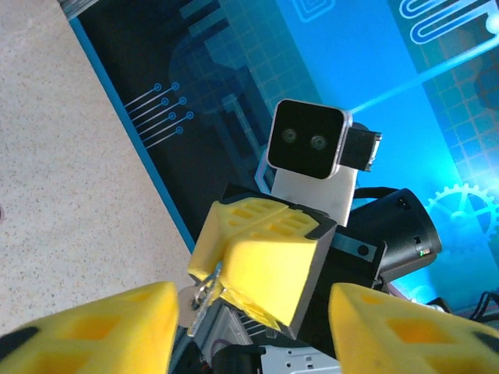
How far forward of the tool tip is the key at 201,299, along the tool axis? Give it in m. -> around 0.011 m
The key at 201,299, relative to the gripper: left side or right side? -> left
